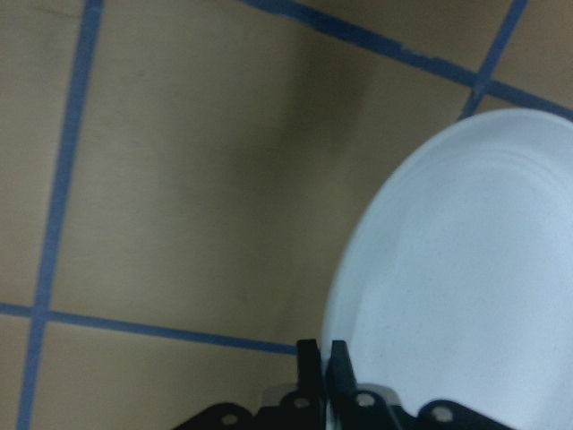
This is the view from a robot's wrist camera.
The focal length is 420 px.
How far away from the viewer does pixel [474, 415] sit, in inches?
4.1
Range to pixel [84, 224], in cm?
27.3
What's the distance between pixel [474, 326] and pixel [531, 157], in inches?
3.5
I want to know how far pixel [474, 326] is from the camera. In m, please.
0.214
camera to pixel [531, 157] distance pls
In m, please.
0.196
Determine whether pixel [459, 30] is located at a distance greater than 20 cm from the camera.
yep
